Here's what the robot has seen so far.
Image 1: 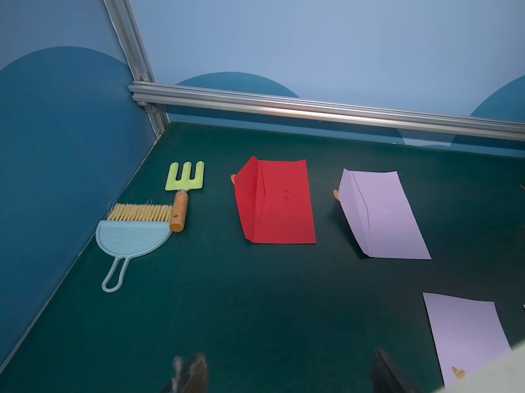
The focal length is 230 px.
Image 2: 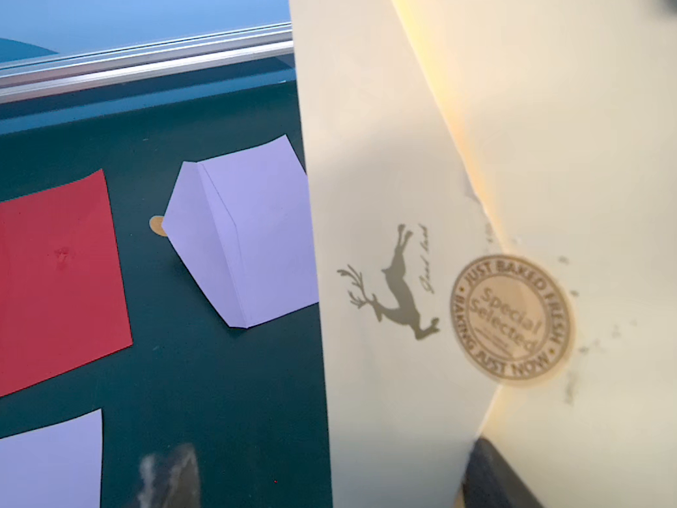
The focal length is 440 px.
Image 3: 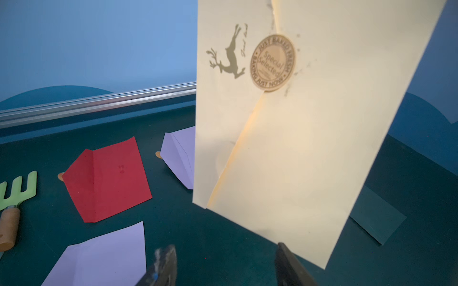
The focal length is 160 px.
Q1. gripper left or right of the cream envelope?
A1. Left

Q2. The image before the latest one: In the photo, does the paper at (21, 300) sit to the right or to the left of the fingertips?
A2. Left

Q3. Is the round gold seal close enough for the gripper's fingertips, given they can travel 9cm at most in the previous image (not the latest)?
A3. Yep

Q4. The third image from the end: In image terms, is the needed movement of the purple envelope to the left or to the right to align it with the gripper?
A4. Left

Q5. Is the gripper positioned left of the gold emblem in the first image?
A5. Yep

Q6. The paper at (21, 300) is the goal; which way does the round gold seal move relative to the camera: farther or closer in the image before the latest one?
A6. Farther

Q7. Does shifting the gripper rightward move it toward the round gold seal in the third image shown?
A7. Yep

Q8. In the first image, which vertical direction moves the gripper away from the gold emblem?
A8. Up

